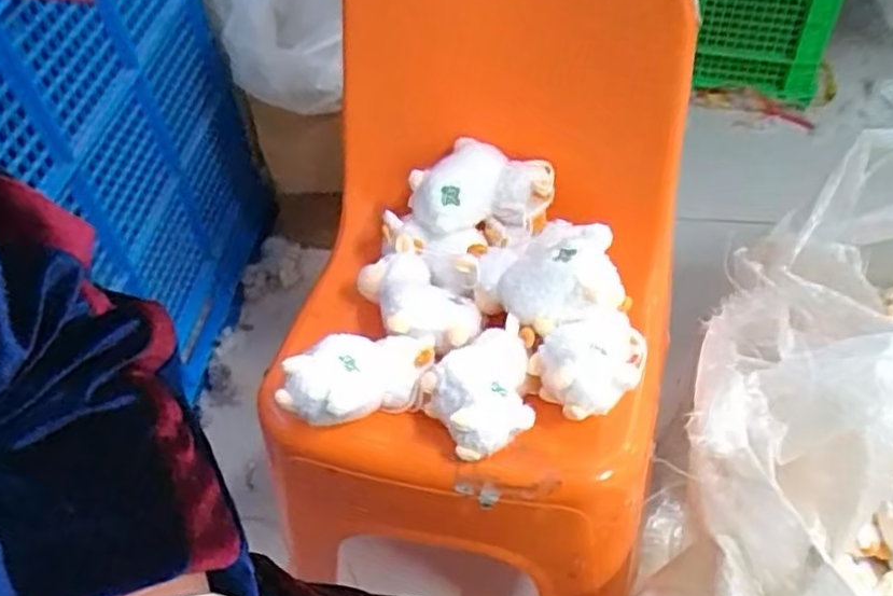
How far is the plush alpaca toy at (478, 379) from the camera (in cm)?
57.9
